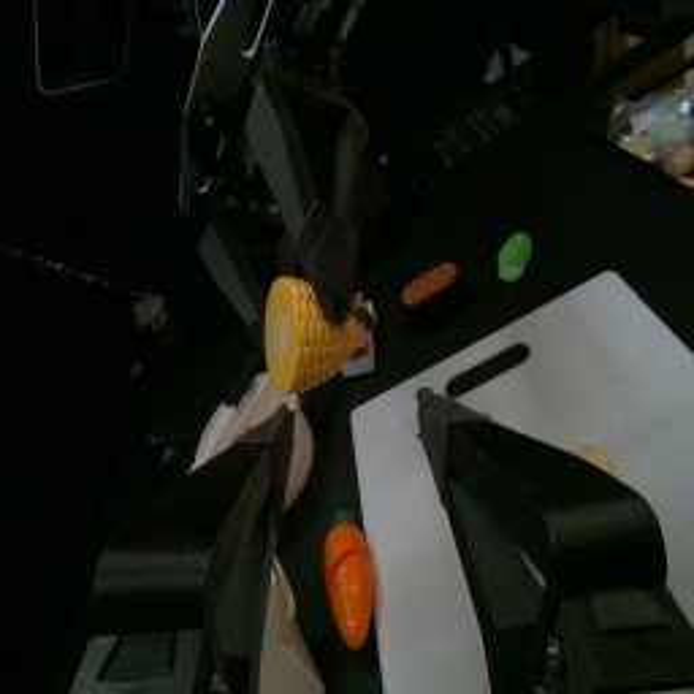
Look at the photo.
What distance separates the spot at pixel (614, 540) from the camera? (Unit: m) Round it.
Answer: Relative to the camera, the spot at pixel (614, 540) sits at a depth of 0.07 meters.
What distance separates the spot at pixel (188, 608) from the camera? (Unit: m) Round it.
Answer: Relative to the camera, the spot at pixel (188, 608) sits at a depth of 0.07 meters.
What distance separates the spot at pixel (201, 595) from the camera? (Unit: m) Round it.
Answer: Relative to the camera, the spot at pixel (201, 595) sits at a depth of 0.07 meters.
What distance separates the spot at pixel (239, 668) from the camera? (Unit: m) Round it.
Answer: Relative to the camera, the spot at pixel (239, 668) sits at a depth of 0.10 meters.
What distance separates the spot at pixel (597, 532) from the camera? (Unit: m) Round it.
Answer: Relative to the camera, the spot at pixel (597, 532) sits at a depth of 0.07 meters.
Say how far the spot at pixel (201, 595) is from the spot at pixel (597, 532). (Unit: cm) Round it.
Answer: Straight-line distance, the spot at pixel (201, 595) to the spot at pixel (597, 532): 7 centimeters.
